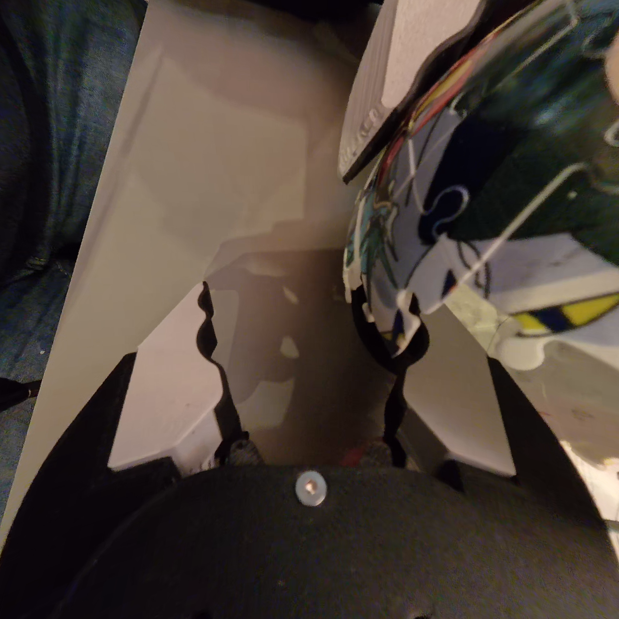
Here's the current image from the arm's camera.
more distant: the spot at (516,323) or the spot at (456,65) = The spot at (456,65).
the spot at (337,262) camera range = 15.3 cm.
the spot at (372,368) distance to camera = 14.2 cm.
